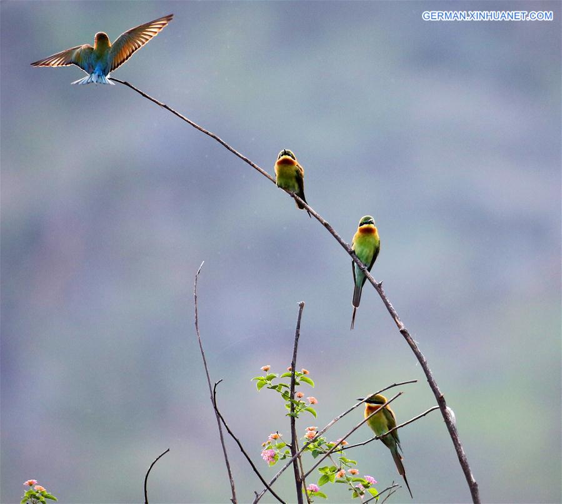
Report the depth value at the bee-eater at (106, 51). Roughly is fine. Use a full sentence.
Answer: Looking through the camera, the bee-eater at (106, 51) is about 2.2 m away.
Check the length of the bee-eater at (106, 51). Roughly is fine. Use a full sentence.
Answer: The longest visible dimension of the bee-eater at (106, 51) is 0.4 m.
